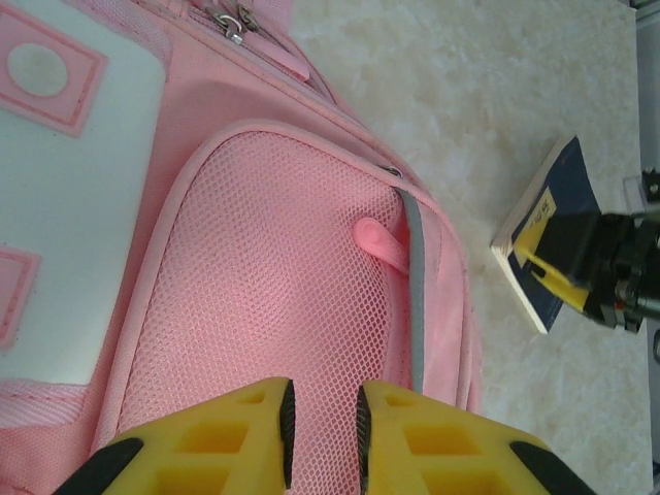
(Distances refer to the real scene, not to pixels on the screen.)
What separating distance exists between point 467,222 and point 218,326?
0.973 ft

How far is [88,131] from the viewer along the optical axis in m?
0.116

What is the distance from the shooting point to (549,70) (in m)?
0.453

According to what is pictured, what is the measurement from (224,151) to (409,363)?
11.1 cm

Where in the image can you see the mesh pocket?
[267, 289]

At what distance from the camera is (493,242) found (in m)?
0.391

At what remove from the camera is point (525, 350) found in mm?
421

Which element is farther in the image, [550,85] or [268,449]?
[550,85]

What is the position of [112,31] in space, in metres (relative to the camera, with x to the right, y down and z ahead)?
(-0.064, -0.067, 0.122)

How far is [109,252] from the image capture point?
0.116 m

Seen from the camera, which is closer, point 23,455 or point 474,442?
point 474,442

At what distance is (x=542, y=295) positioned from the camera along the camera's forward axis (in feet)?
1.365

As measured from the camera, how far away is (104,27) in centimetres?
12.1

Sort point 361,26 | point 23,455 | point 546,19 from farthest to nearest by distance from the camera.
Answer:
point 546,19
point 361,26
point 23,455

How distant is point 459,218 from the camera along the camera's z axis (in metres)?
0.366

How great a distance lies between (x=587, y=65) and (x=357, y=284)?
526 mm

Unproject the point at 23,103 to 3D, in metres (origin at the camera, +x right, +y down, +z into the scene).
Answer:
(-0.080, -0.039, 0.107)

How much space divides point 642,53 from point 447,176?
0.538 m
